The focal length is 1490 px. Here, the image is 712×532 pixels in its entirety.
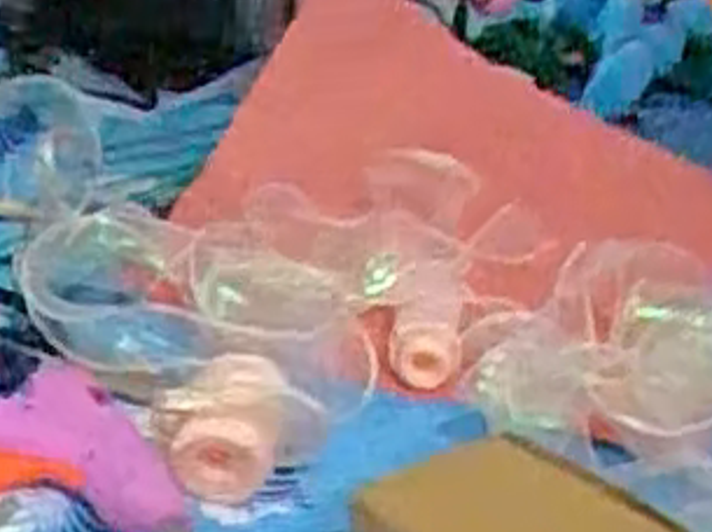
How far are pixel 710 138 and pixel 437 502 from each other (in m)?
0.60

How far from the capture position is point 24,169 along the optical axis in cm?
78.1

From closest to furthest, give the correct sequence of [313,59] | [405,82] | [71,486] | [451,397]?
[71,486]
[451,397]
[313,59]
[405,82]

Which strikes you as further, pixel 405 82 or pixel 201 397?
pixel 405 82

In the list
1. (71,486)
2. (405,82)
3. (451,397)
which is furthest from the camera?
(405,82)

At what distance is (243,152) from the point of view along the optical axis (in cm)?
85.8

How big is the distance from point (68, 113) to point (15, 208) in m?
0.18

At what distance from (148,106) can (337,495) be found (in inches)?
16.53

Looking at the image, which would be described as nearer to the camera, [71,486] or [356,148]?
[71,486]

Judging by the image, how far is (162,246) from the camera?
2.118ft

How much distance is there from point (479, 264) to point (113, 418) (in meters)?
0.20

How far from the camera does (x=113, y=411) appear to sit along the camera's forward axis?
0.56 meters

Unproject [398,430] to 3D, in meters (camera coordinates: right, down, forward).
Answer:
(0.016, 0.062, 0.567)

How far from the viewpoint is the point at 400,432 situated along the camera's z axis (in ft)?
1.86

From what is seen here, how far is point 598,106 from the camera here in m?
0.98

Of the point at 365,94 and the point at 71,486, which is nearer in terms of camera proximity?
the point at 71,486

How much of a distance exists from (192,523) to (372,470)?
0.231 ft

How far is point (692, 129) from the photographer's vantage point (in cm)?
105.0

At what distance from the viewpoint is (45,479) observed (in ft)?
1.72

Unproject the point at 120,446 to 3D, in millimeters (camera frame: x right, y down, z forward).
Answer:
(-85, 66, 534)

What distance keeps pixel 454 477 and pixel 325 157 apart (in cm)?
39.5

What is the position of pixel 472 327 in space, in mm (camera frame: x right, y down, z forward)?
(50, 27, 648)

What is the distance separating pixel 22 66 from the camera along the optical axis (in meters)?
0.85
